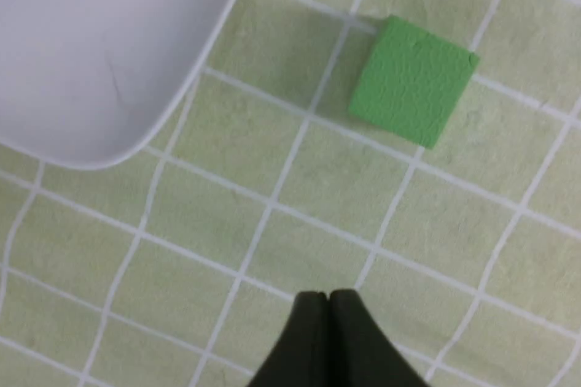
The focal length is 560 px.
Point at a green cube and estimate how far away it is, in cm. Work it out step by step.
Pixel: (417, 70)
Edge pixels: (389, 131), (434, 35)
Span in the image = √((434 − 389)² + (131 − 35)²) = 106 px
True span ≈ 3.4 cm
Distance = focal length × true span ÷ span in the image = 560 × 3.4 ÷ 106 = 18.0 cm
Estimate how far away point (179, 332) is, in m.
0.252
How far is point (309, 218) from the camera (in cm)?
23.5
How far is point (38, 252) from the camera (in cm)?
24.9
